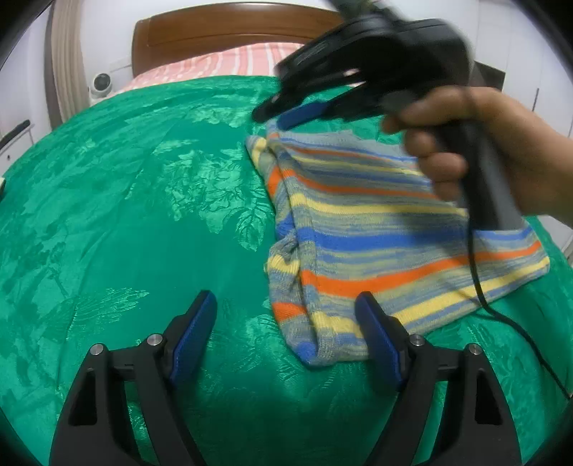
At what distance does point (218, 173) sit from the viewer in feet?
0.53

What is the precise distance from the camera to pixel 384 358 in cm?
6.8

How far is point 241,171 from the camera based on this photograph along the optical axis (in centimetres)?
16.6

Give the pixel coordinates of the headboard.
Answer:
(214, 32)

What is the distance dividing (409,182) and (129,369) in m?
0.24

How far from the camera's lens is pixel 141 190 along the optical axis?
0.14 metres

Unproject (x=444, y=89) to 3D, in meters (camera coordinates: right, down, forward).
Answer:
(0.095, -0.084, 0.080)

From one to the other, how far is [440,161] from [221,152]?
176 millimetres

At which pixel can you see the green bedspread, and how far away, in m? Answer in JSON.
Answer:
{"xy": [125, 214], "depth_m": 0.117}

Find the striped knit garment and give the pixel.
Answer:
[376, 233]

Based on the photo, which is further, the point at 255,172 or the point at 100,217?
the point at 255,172

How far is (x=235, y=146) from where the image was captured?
19.8 cm

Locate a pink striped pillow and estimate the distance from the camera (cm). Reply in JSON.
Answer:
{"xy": [233, 60], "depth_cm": 96.9}

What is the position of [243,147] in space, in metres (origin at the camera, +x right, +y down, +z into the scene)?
(-0.037, -0.083, 0.197)

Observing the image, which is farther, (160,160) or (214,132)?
(214,132)

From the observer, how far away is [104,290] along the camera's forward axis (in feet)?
0.27

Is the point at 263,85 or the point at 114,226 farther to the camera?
the point at 263,85

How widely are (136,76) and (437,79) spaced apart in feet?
5.99

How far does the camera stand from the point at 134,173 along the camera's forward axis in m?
0.15

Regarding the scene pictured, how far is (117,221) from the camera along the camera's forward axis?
11.2 cm

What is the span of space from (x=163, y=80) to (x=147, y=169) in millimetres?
1082
